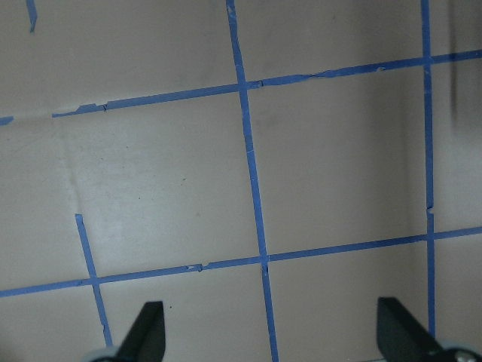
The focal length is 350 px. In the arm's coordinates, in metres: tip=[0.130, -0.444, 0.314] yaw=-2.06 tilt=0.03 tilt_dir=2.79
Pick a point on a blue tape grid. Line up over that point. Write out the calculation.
Blue tape grid: pixel (248, 151)
Going straight down, the gripper lands at: (250, 189)
Offset right in the image ~ -0.001 m
Offset up in the image ~ 0.051 m
Image right, in the arm's axes = (cos(yaw), sin(yaw)) = (cos(-2.06), sin(-2.06)) = (-0.470, -0.883)
Image up, in the arm's axes = (-sin(yaw), cos(yaw)) = (0.883, -0.470)
Move = offset right * image right + offset up * image up = -0.001 * (-0.470, -0.883) + 0.051 * (0.883, -0.470) = (0.046, -0.023) m
Target = tip + move = (0.130, -0.444) + (0.046, -0.023) = (0.176, -0.467) m
Distance to move = sqrt(0.046**2 + (-0.023)**2) = 0.051 m
Already lined up (within 0.02 m)? 0.051 >= 0.02, so no
